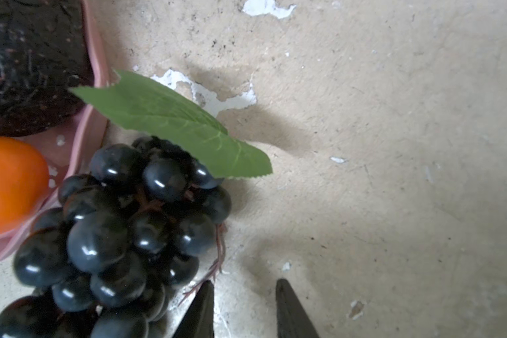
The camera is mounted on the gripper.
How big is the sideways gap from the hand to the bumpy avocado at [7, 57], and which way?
Estimate: 9.6 cm left.
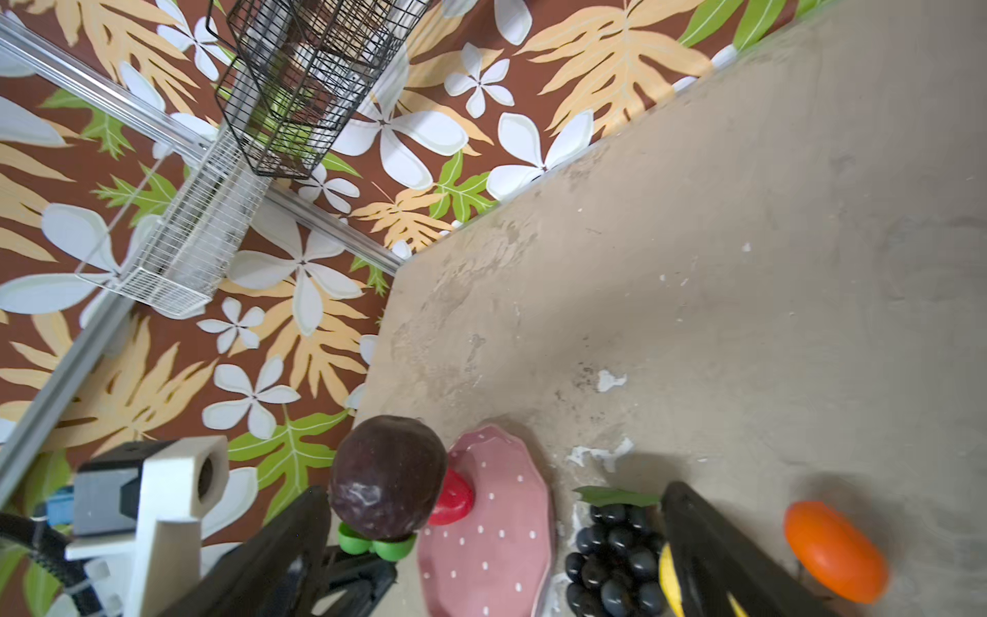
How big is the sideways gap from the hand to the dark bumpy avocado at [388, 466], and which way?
Estimate: 5.1 cm left.
